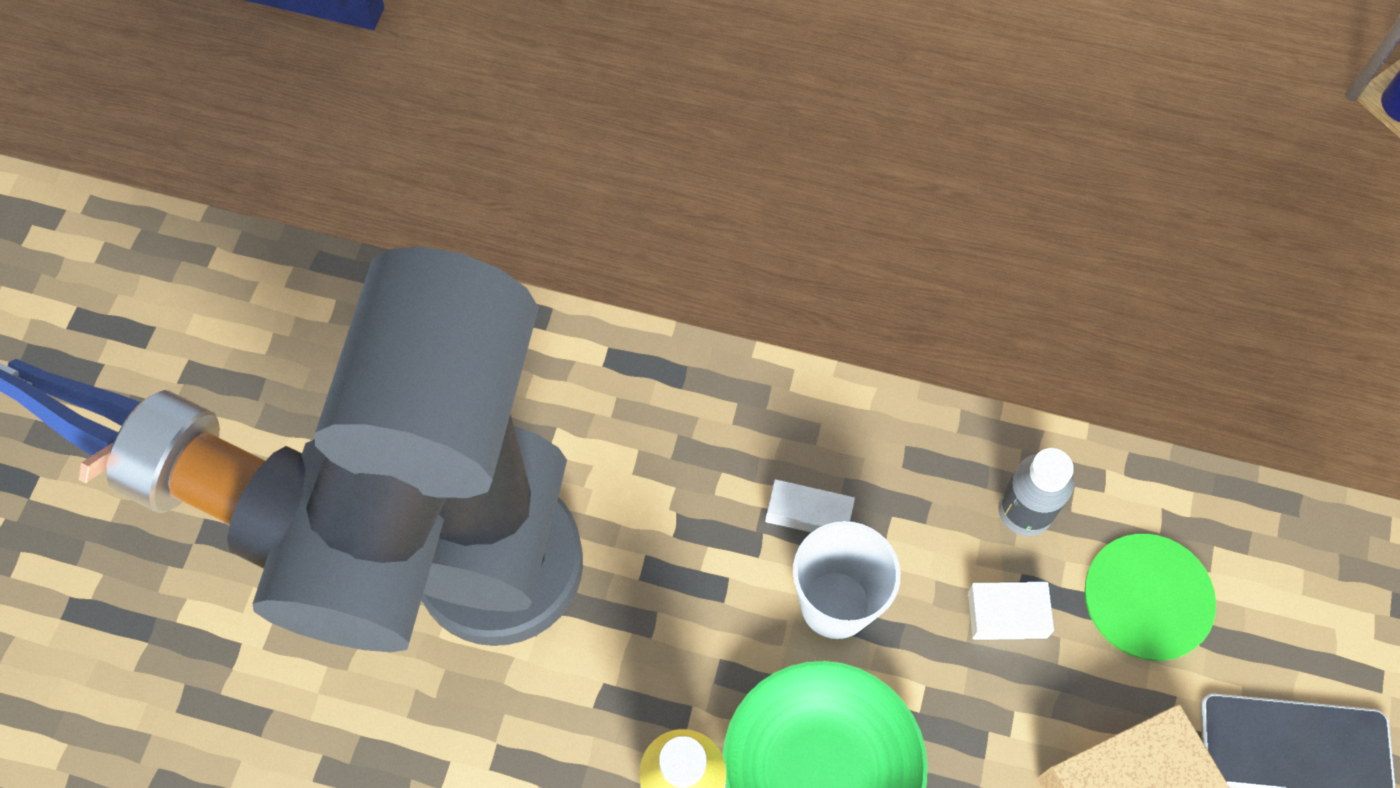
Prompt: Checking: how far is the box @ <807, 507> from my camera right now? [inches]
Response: 46.3 inches

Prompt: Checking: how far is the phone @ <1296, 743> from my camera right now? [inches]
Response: 43.9 inches

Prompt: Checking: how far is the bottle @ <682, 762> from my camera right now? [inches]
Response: 37.5 inches

